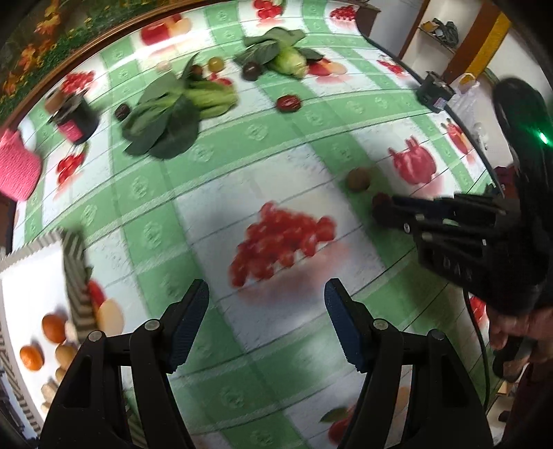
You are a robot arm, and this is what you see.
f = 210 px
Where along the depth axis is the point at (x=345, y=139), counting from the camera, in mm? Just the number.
202

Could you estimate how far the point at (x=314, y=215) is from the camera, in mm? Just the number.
173

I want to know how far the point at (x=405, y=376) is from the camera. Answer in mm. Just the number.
130

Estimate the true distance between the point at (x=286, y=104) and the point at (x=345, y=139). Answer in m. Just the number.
0.073

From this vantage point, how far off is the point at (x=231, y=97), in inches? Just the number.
7.4

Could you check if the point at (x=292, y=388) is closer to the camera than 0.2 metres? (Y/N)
Y

